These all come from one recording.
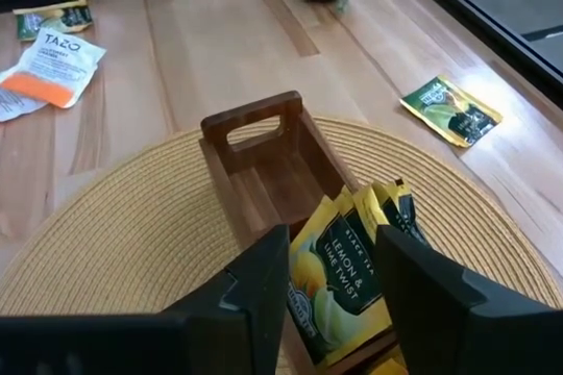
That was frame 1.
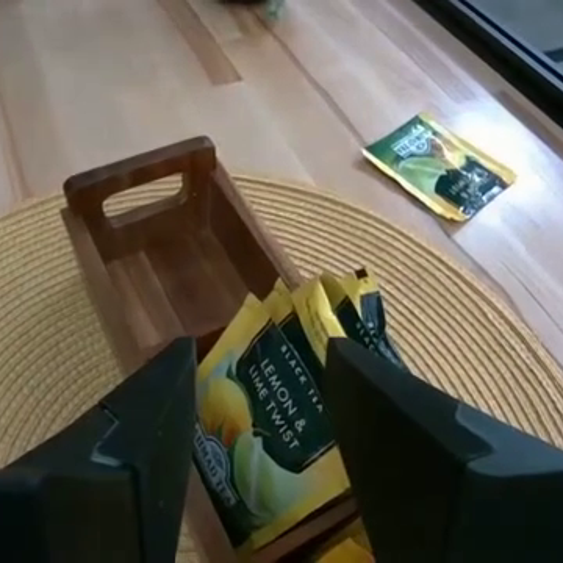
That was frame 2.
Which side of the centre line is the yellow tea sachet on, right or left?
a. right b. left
a. right
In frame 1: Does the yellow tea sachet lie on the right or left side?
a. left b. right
b. right
